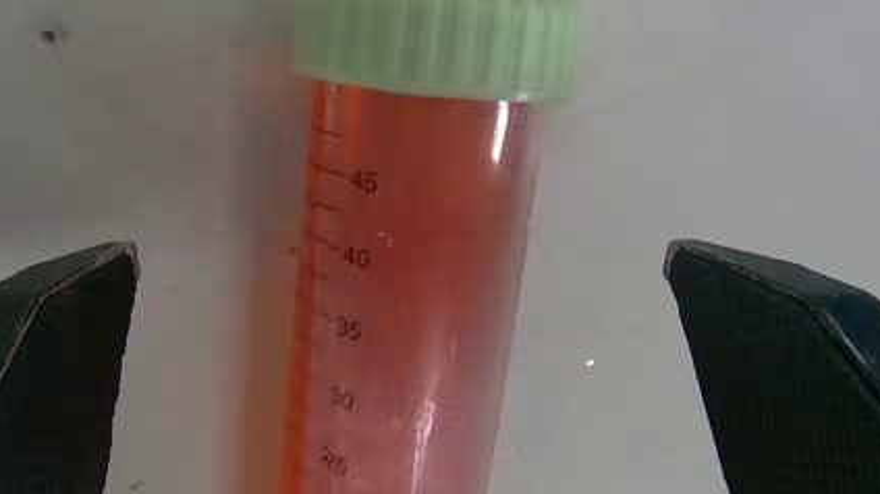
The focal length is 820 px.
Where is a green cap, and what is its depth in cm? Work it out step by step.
Position in the image: (385, 32)
Opposite edges: (300, 26), (577, 50)
Size in pixels = √((577 − 300)² + (50 − 26)²) = 278 px
True size ≈ 3.6 cm
Distance = focal length × true size ÷ size in pixels = 820 × 3.6 ÷ 278 = 10.6 cm
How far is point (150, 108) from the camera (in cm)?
11.6
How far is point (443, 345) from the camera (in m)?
0.11
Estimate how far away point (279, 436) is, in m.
0.13
